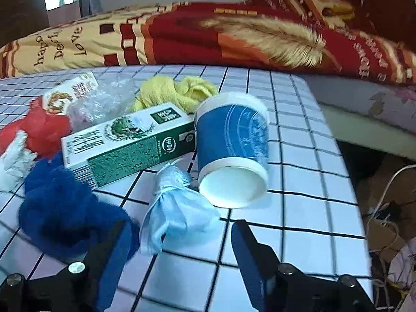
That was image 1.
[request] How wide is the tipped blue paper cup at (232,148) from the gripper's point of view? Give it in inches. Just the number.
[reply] 2.3
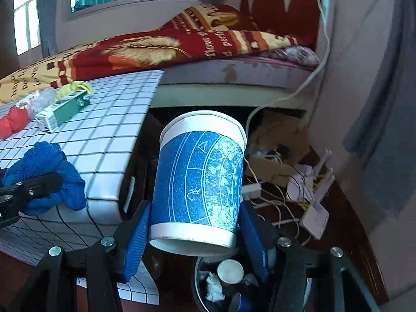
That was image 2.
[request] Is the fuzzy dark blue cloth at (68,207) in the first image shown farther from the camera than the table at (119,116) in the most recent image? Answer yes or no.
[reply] no
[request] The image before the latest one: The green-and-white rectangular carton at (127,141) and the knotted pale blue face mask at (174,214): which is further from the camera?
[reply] green-and-white rectangular carton
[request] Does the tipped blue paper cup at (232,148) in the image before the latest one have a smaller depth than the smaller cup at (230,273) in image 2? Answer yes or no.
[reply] yes
